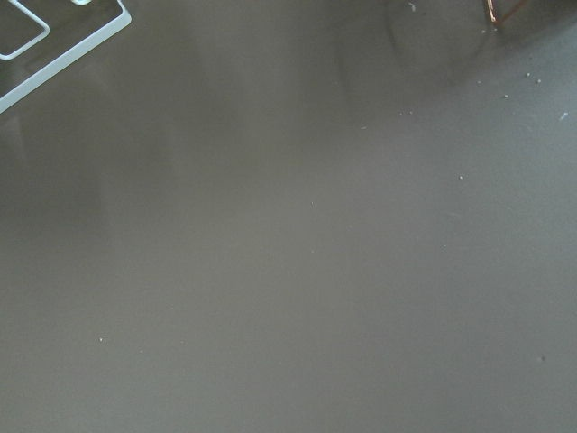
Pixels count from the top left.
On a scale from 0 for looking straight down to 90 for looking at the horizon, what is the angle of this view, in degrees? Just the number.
0
